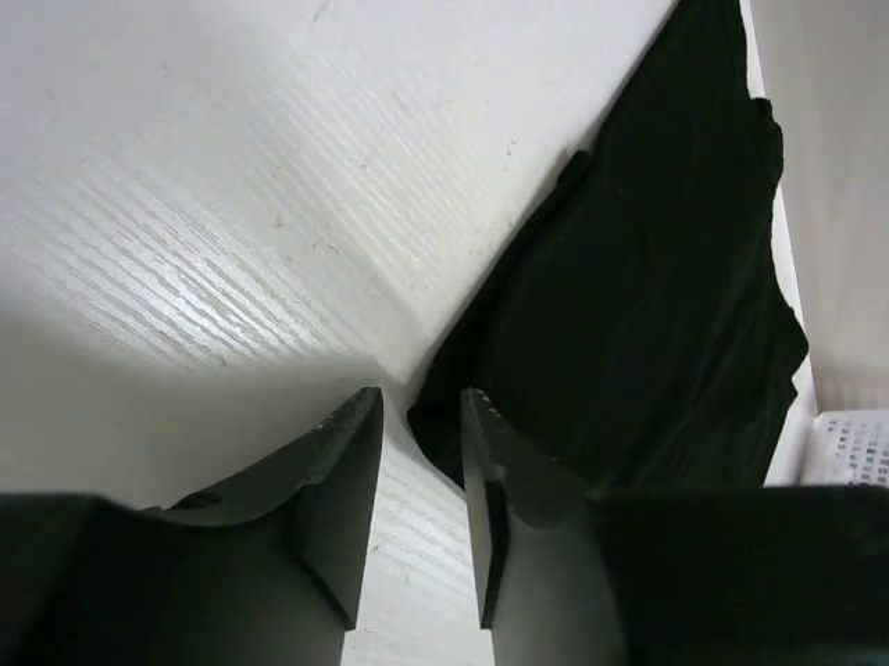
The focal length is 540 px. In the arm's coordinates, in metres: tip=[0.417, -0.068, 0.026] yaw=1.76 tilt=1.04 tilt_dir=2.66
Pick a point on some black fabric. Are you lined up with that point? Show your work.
Black fabric: pixel (631, 333)
Spot straight below the gripper: (386, 393)
Error right in the image ≈ 0.147 m
Error up in the image ≈ 0.004 m
Image right, in the arm's axes = (cos(yaw), sin(yaw)) = (cos(1.76), sin(1.76)) = (-0.188, 0.982)
Image up, in the arm's axes = (-sin(yaw), cos(yaw)) = (-0.982, -0.188)
Move = error right · image right + error up · image up = 0.147 · (-0.188, 0.982) + 0.004 · (-0.982, -0.188) = (-0.032, 0.144) m
New position = tip + move = (0.417, -0.068) + (-0.032, 0.144) = (0.385, 0.076) m
Distance to move = √((-0.032)² + 0.144²) = 0.148 m
Lined up (within 0.02 m)? 0.148 ≥ 0.02, so no
